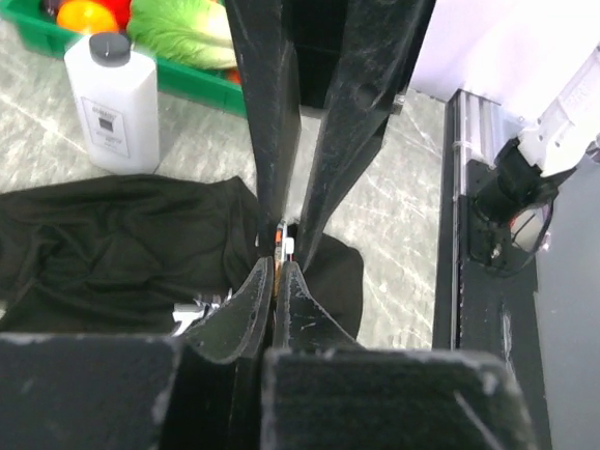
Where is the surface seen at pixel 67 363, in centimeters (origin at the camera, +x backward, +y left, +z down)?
(-3.2, 1.9, 1.1)

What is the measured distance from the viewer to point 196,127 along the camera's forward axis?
57.8 centimetres

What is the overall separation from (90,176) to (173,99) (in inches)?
6.95

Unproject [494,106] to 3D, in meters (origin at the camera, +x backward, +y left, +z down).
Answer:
(-0.802, -0.388, -0.236)

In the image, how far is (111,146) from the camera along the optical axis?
17.97 inches

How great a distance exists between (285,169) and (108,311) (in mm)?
323

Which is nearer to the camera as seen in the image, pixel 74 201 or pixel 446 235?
pixel 74 201

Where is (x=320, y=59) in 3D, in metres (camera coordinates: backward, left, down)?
(-0.161, -0.008, -0.066)

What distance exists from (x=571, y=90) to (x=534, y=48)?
1.118ft

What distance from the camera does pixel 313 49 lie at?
0.16 meters

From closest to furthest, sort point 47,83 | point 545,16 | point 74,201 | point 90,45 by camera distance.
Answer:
1. point 90,45
2. point 74,201
3. point 47,83
4. point 545,16

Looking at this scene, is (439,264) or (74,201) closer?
(74,201)

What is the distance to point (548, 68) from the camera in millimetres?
734

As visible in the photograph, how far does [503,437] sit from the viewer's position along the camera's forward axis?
2.9cm

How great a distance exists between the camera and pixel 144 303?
42.9 centimetres

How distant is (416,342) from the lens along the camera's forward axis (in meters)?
0.49

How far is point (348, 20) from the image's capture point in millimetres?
122

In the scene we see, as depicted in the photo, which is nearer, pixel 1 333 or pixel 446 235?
pixel 1 333

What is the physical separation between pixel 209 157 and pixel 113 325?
253mm

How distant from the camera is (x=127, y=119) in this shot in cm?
41.5

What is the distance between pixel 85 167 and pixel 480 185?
581mm

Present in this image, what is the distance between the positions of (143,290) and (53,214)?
0.434 feet

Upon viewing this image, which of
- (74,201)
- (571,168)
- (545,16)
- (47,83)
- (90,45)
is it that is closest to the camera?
(90,45)
